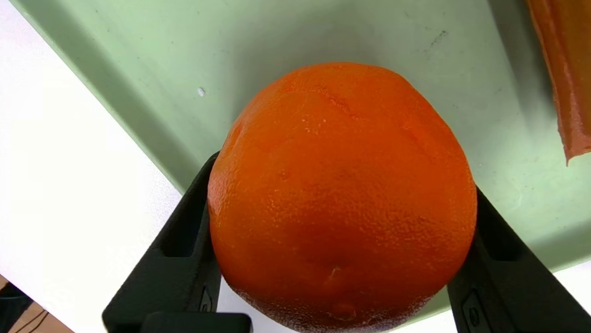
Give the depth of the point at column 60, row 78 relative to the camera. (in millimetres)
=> 130 mm.
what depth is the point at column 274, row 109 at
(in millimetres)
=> Its depth is about 75 mm.
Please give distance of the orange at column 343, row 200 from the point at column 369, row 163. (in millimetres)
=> 9 mm or so.
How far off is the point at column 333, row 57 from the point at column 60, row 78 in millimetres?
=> Roughly 110 mm.
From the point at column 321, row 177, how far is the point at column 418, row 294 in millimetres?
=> They're about 34 mm apart.
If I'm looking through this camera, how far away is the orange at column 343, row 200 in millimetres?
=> 66 mm from the camera.
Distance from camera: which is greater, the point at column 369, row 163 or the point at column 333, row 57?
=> The point at column 333, row 57, by depth.
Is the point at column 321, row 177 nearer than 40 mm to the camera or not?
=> no
